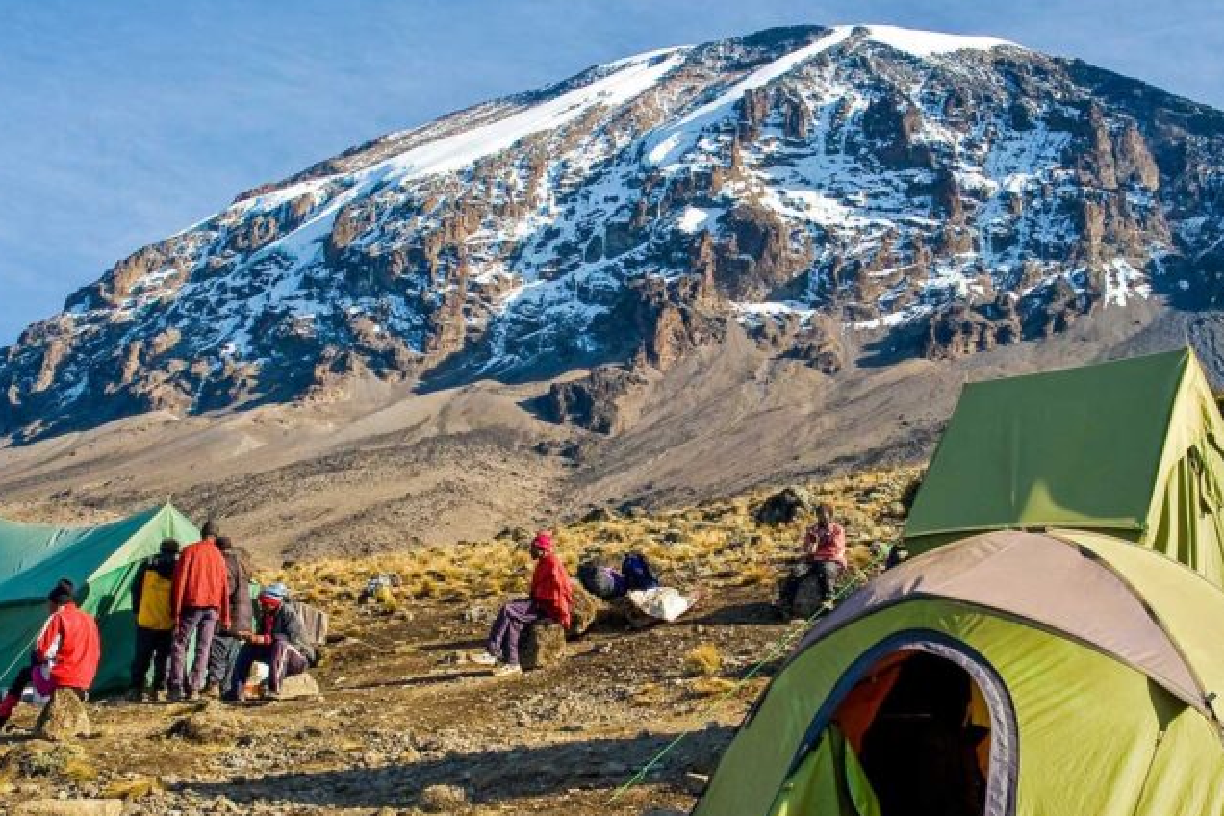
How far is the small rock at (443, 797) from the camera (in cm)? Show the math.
Opposite edges: (418, 799), (467, 796)
Actual span ≈ 35.9 cm
Span in the image = √((467 - 418)² + (799 - 796)²) = 49 px
Focal length ≈ 1280 px
Distance from the camera = focal length × actual span / span in the image = 1280 × 35.9 / 49 = 937.8 cm
